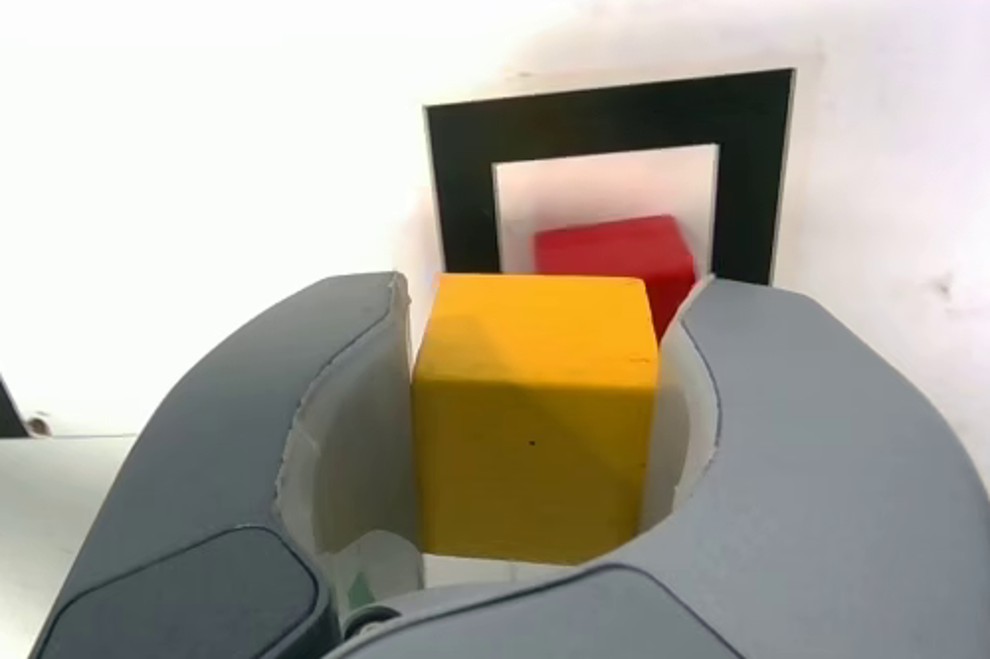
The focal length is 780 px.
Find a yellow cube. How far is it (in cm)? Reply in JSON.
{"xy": [577, 418], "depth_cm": 12.2}
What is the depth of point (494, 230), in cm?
23.3
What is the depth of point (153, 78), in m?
0.222
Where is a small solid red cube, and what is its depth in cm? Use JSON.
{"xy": [648, 250], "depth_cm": 20.7}
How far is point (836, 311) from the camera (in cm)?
23.2
